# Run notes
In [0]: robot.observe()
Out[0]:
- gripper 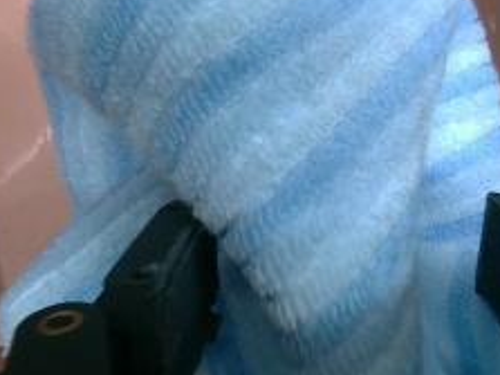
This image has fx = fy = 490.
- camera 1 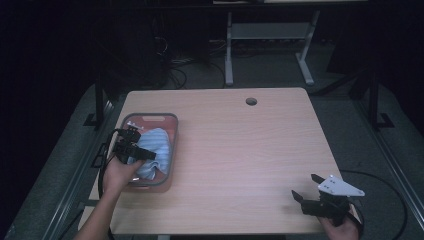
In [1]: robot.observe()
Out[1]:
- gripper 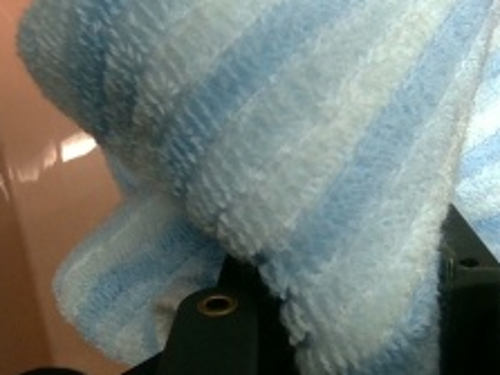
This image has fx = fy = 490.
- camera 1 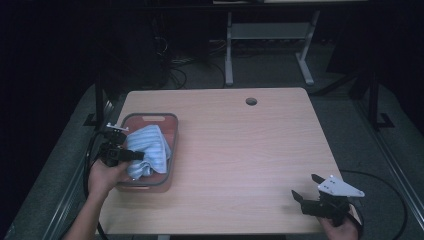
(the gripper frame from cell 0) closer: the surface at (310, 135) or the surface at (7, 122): the surface at (310, 135)
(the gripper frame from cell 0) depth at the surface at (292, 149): 7.6 cm
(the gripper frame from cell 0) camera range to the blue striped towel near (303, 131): 7.7 cm
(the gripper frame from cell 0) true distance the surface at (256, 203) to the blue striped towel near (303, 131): 1.4 cm
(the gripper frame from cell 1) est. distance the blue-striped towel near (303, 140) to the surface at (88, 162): 12.8 cm
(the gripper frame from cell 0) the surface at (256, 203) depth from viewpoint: 7.4 cm
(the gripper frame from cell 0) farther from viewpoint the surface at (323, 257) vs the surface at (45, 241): the surface at (45, 241)
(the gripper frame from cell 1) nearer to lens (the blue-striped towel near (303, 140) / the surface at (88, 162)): the blue-striped towel near (303, 140)
